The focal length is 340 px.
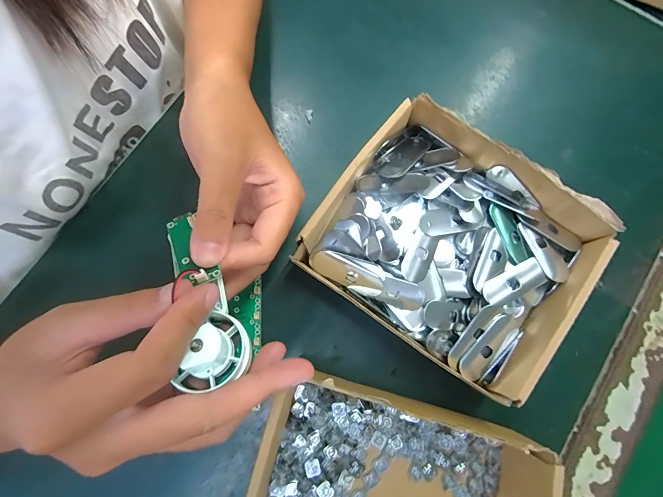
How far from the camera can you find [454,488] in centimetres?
23.3

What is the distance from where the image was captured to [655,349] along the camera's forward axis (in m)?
0.26

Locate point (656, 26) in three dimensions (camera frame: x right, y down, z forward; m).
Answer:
(0.299, -0.205, 0.317)

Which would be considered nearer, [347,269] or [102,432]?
[102,432]

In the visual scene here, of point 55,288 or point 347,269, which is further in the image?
point 55,288

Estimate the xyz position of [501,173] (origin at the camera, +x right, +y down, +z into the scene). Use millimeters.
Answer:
(122, -54, 247)

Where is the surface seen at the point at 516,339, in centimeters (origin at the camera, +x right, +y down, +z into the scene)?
(12.3, 6.1, 22.9)

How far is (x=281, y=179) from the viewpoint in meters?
0.20

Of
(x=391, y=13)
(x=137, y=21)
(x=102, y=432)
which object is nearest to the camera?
(x=102, y=432)

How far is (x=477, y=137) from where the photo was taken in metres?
0.23

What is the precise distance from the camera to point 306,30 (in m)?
0.30

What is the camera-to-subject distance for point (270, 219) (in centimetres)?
19.1

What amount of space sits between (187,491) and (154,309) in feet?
0.55

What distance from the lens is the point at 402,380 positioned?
250 millimetres

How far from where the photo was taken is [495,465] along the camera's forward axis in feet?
0.78

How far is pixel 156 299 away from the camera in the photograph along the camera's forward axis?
15.5cm

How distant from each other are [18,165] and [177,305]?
154mm

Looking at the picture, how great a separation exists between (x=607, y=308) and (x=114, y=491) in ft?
1.28

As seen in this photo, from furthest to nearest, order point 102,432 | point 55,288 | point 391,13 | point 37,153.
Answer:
point 391,13
point 55,288
point 37,153
point 102,432

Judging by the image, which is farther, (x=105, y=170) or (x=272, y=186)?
(x=105, y=170)

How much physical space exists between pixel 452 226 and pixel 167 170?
9.88 inches

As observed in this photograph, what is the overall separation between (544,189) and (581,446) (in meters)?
0.18

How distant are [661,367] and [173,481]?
365 mm
